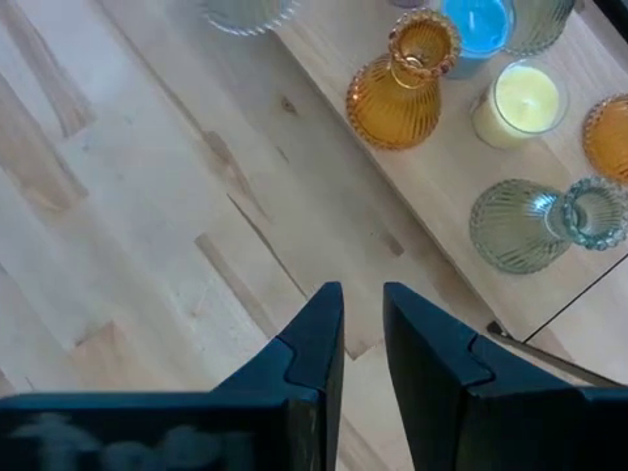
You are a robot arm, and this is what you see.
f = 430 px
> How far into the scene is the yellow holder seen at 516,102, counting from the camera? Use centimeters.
It's about 27.3 cm away.
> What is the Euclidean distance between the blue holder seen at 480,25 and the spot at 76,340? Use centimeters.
Approximately 37.6 cm.
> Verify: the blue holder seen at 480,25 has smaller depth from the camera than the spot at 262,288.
yes
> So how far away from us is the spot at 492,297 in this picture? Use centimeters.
The depth is 29.9 cm.
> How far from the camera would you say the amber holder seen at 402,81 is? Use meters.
It's roughly 0.246 m from the lens.
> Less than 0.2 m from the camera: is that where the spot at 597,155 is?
no
